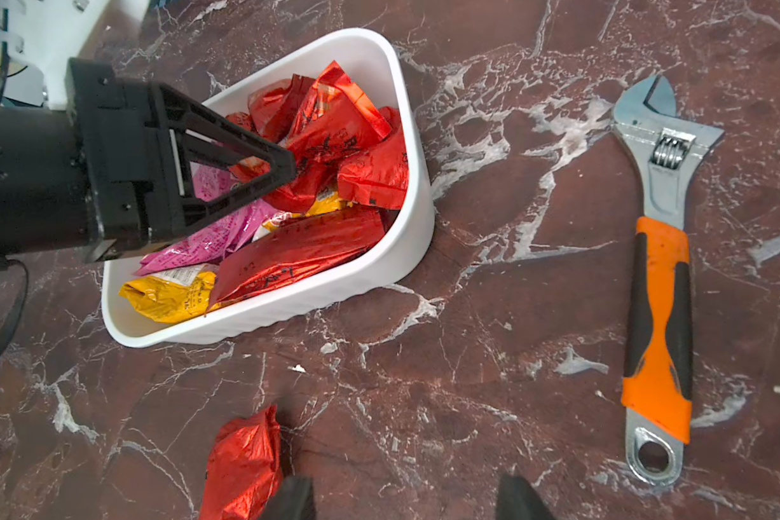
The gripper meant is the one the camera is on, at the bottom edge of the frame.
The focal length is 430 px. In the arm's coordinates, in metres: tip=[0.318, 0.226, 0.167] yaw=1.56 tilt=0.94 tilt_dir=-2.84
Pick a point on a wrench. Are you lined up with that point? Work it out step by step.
Wrench: at (656, 301)
Spot straight below the gripper: (518, 474)
Offset right in the image ≈ 0.076 m
Offset up in the image ≈ 0.074 m
Image right, in the arm's axes = (cos(yaw), sin(yaw)) = (cos(1.56), sin(1.56)) = (0.011, 1.000)
Image up, in the arm's axes = (-sin(yaw), cos(yaw)) = (-1.000, 0.011)
Move = offset right × image right + offset up × image up = 0.076 × (0.011, 1.000) + 0.074 × (-1.000, 0.011) = (-0.073, 0.077) m
Target = tip + move = (0.318, 0.226) + (-0.073, 0.077) = (0.245, 0.303) m
Distance to move = √((-0.073)² + 0.077²) = 0.106 m
Lined up (within 0.02 m)? 0.106 ≥ 0.02, so no
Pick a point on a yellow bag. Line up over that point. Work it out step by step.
Yellow bag: at (169, 293)
Spot straight below the gripper: (518, 474)
Offset right in the image ≈ -0.220 m
Offset up in the image ≈ 0.104 m
Image right, in the arm's axes = (cos(yaw), sin(yaw)) = (cos(1.56), sin(1.56)) = (0.011, 1.000)
Image up, in the arm's axes = (-sin(yaw), cos(yaw)) = (-1.000, 0.011)
Move = offset right × image right + offset up × image up = -0.220 × (0.011, 1.000) + 0.104 × (-1.000, 0.011) = (-0.106, -0.219) m
Target = tip + move = (0.318, 0.226) + (-0.106, -0.219) = (0.212, 0.007) m
Distance to move = √((-0.106)² + (-0.219)²) = 0.243 m
Lined up before moving (within 0.02 m)? 0.243 ≥ 0.02, so no
